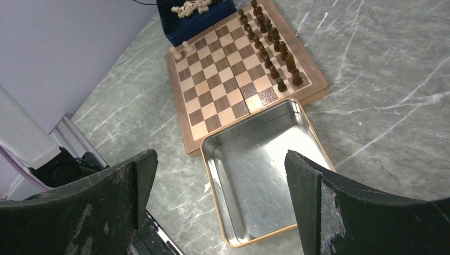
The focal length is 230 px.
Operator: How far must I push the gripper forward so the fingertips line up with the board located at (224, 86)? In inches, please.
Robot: 11.2
